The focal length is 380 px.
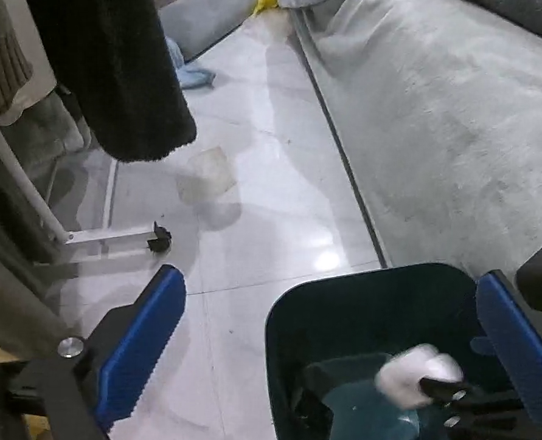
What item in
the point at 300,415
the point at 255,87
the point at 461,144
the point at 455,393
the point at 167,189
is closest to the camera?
the point at 455,393

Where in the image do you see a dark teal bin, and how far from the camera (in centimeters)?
[308, 311], 39.7 centimeters

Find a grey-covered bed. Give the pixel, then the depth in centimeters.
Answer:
(484,129), 31.3 centimeters

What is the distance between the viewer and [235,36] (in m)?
1.20

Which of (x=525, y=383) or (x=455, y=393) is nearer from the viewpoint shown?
(x=525, y=383)

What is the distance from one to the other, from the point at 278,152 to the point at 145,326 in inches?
31.27

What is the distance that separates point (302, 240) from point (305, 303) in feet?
1.14

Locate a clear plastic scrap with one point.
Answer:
(210, 174)

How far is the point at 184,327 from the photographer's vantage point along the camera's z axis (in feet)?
2.08

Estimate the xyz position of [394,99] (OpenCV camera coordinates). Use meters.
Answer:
(0.169, -0.166, 0.478)

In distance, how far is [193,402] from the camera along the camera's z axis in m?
0.56

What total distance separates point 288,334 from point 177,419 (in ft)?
0.96

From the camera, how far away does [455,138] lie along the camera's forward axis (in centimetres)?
35.1

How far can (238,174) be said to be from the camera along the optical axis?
0.83 m

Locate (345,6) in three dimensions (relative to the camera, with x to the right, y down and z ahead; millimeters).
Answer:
(135, -407, 622)

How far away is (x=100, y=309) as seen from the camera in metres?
0.65

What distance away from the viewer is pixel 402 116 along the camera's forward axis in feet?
1.50

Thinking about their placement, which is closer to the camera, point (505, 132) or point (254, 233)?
point (505, 132)

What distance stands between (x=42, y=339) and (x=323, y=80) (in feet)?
2.64

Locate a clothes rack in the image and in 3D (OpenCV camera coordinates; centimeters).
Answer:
(101, 232), at (-32.8, 3.3, 67.1)

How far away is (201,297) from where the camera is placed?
0.67 metres
